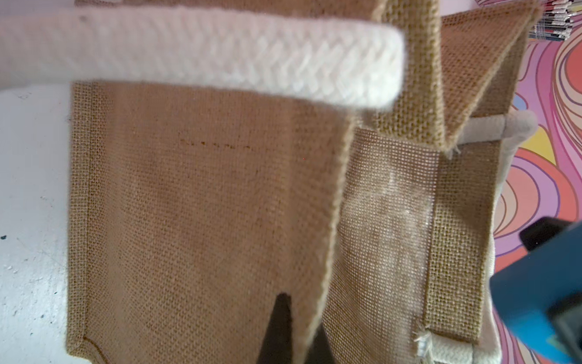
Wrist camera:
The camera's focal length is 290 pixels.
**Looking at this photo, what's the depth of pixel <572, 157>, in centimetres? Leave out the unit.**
65.1

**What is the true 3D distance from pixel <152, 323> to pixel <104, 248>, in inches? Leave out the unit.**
3.0

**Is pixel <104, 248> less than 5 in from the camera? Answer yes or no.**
no

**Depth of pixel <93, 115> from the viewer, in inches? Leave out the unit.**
8.1

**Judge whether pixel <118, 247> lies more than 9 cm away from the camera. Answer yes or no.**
yes

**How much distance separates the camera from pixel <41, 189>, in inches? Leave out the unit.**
8.2

